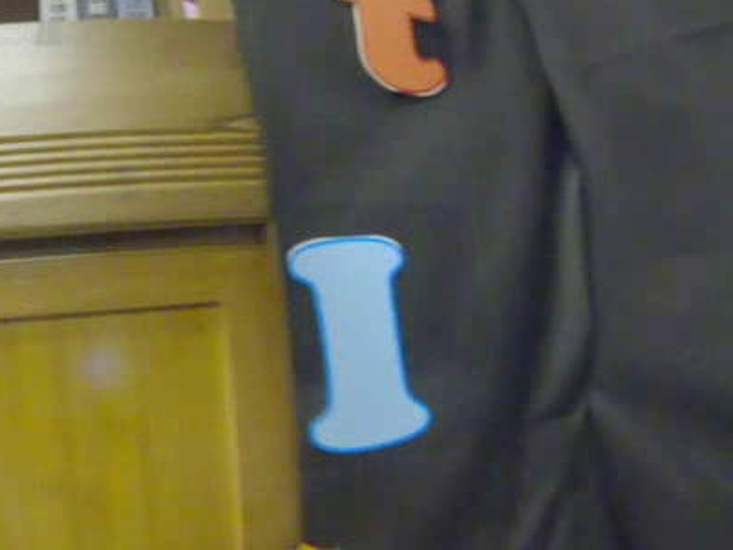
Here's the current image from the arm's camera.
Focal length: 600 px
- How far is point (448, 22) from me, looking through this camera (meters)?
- 1.013 m.
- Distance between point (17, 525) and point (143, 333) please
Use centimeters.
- 13.9 cm.
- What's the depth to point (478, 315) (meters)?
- 0.885 m.
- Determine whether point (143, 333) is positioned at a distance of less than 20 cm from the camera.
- Nope.
